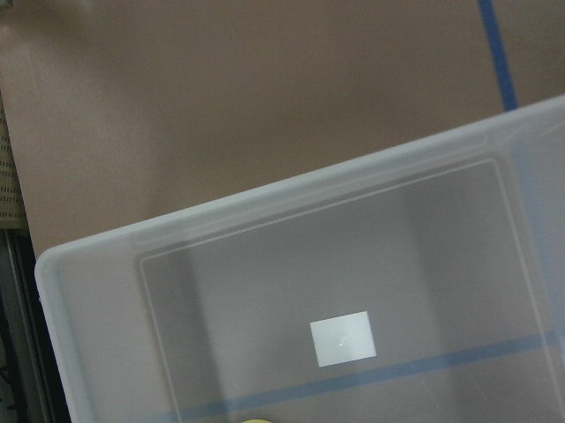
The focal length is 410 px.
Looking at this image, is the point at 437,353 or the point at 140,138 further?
the point at 140,138

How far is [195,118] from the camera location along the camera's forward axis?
33.7 cm

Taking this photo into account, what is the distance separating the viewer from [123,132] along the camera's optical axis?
342 mm

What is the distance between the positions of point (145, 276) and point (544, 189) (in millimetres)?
320

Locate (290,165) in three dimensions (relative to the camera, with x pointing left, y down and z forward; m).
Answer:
(-0.006, -0.039, 0.329)

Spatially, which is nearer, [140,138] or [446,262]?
[446,262]

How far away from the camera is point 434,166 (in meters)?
0.317

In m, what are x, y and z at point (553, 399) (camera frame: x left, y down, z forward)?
(-0.204, 0.140, 0.307)

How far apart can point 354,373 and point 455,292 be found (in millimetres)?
100

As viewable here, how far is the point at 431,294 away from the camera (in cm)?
31.5

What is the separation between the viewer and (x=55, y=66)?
0.350 m

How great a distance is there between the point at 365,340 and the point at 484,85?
218 mm

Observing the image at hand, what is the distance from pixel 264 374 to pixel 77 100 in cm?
27.6

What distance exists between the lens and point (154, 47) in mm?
341

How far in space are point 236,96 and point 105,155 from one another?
0.394 ft

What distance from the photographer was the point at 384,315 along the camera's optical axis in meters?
0.318

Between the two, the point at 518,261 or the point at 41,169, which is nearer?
the point at 518,261

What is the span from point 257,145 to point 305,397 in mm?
203

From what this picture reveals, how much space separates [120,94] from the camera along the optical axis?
0.343 meters

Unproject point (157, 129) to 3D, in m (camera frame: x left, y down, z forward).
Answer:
(0.104, -0.070, 0.339)

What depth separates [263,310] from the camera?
32.7cm
